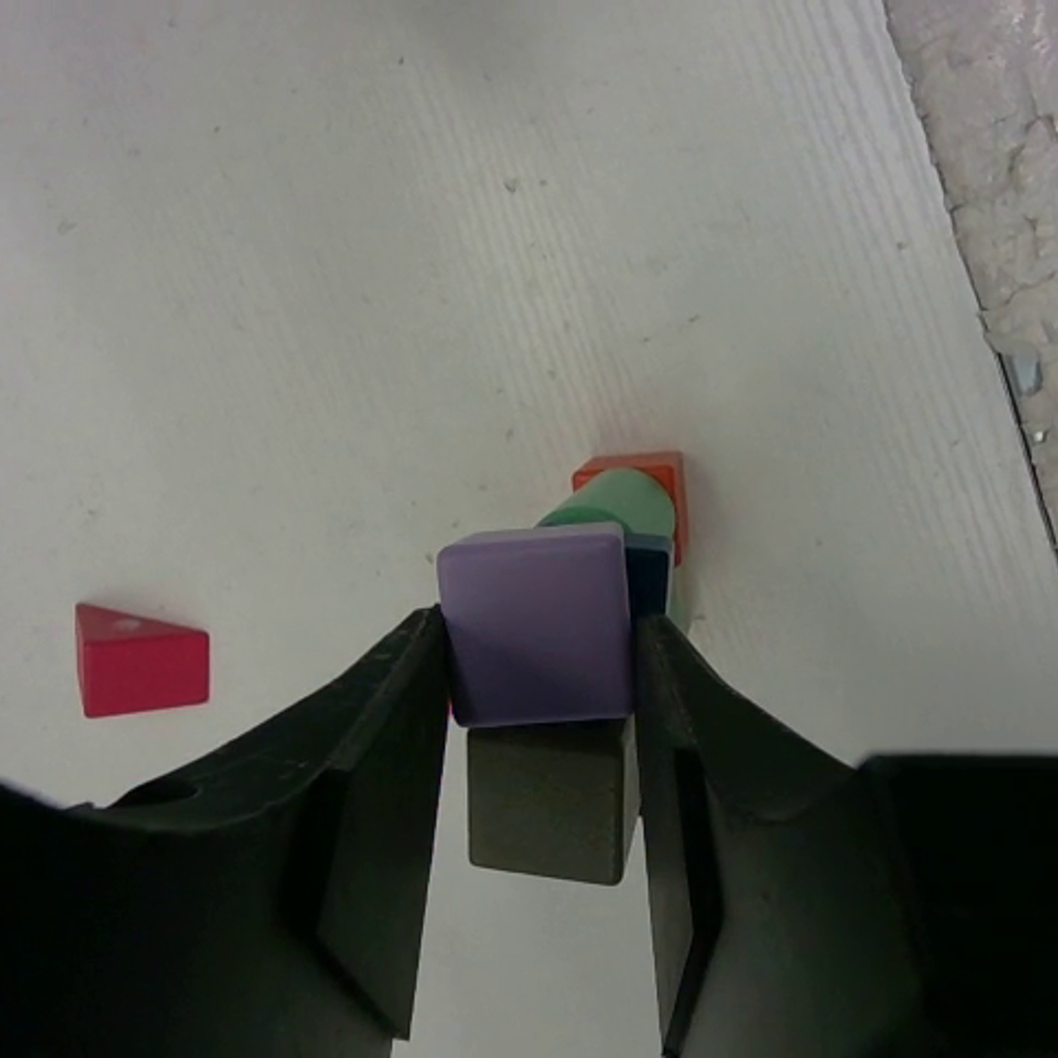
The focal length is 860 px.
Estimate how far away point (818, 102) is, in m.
0.237
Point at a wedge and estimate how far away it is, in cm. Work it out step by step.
Pixel: (142, 655)
Endpoints: (143, 618), (143, 713)
Size in pixels = 713 - 618 = 95 px
Real size ≈ 3.5 cm
Distance from the camera = focal length * real size / size in pixels = 860 * 3.5 / 95 = 31.7 cm
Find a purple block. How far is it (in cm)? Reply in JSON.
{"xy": [536, 620], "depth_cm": 14.0}
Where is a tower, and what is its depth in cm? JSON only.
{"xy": [613, 501], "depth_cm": 20.5}
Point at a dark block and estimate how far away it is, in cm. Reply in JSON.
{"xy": [554, 796], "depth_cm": 14.8}
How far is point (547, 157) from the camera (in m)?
0.256
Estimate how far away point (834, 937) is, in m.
0.040
